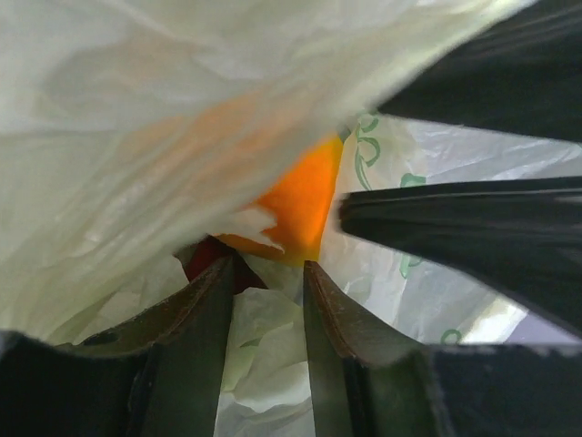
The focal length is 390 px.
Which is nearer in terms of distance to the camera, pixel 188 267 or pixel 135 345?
pixel 135 345

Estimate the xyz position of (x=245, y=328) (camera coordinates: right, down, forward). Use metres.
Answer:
(-0.018, 0.042, 0.149)

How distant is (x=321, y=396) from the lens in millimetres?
96

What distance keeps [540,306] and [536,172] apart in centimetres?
23.3

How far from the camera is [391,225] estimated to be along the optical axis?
0.07 meters

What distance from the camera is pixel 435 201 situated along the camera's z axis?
67 millimetres

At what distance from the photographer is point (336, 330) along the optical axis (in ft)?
0.27

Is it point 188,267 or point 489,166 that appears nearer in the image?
point 188,267

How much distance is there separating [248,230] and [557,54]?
10.3 centimetres

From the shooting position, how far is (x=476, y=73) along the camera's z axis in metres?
0.08

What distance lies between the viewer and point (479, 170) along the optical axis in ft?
0.82

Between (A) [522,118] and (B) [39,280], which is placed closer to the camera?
(A) [522,118]

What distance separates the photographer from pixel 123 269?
145mm

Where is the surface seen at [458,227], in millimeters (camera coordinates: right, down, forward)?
(28, 1, 65)

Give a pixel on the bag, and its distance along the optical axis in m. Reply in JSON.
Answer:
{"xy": [81, 137], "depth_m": 0.140}

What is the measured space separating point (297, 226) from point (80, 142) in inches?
3.33

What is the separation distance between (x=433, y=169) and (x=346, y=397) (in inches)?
7.63

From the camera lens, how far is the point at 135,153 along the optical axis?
145 millimetres
